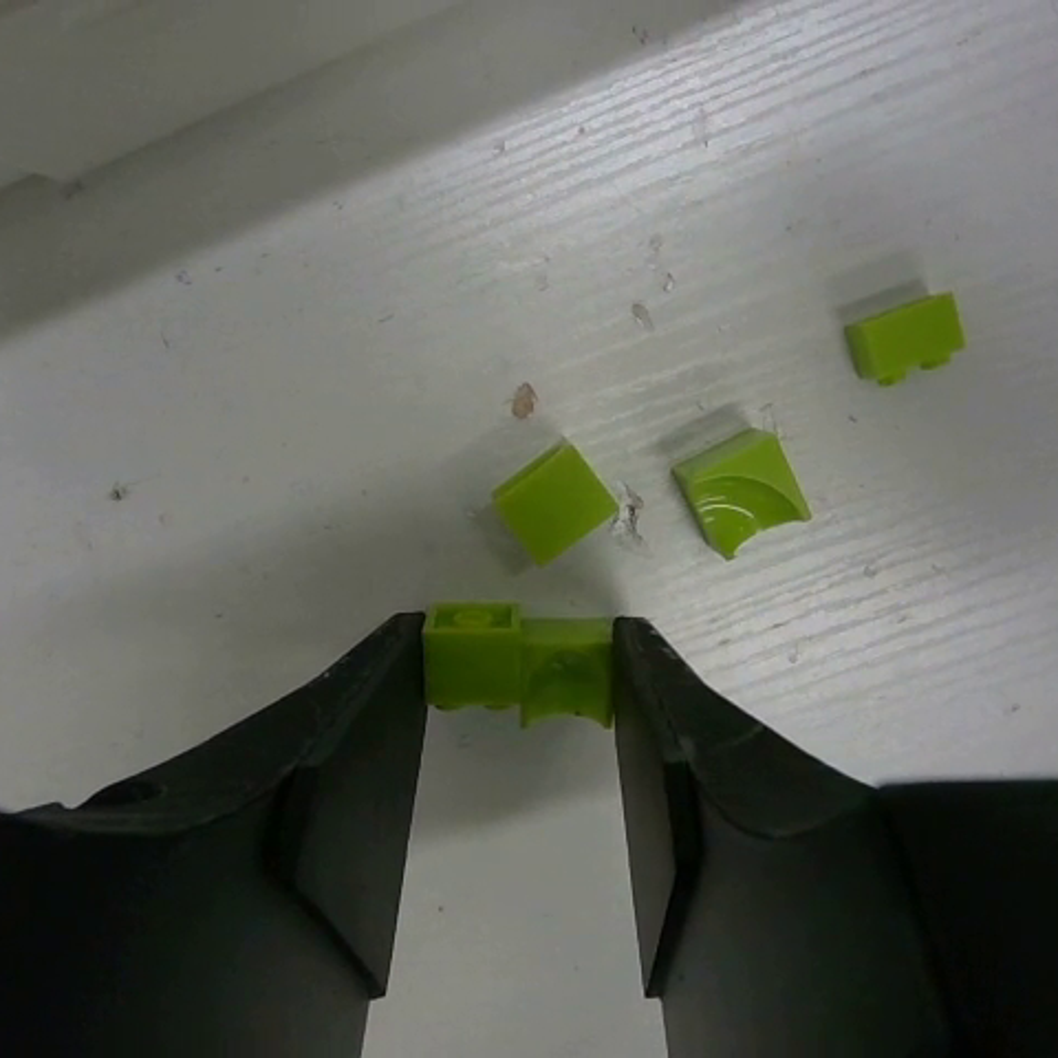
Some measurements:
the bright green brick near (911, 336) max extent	0.018 meters
